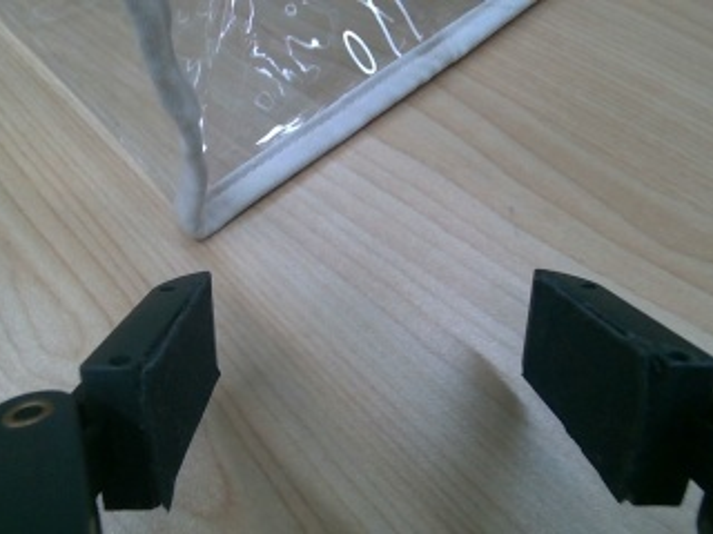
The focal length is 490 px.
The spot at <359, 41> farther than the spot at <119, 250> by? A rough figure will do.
About 48mm
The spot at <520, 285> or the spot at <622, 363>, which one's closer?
The spot at <622, 363>
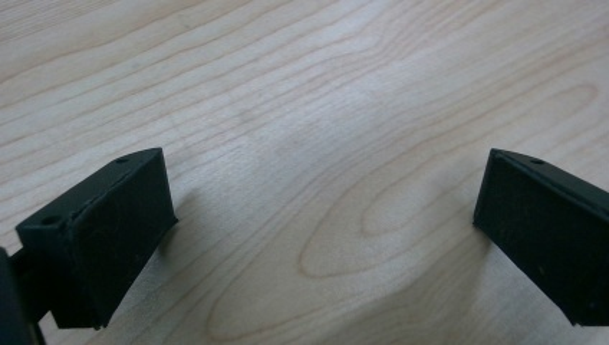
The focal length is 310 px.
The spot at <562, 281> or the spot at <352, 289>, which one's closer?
The spot at <562, 281>
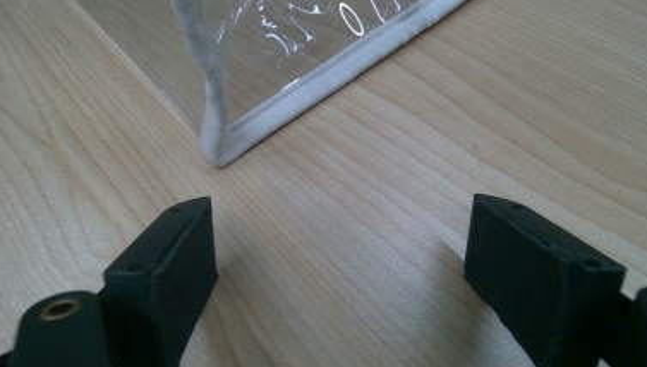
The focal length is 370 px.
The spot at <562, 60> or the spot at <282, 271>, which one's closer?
The spot at <282, 271>
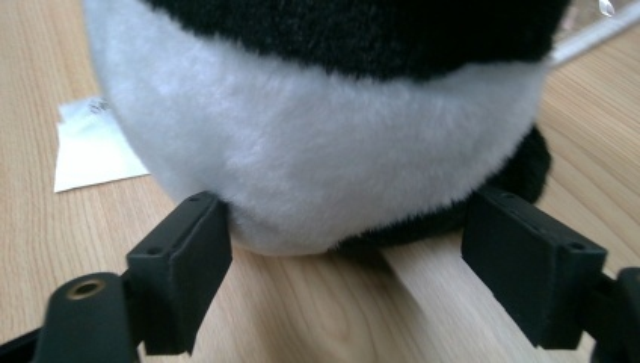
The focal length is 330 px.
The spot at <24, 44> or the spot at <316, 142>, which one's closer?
The spot at <316, 142>
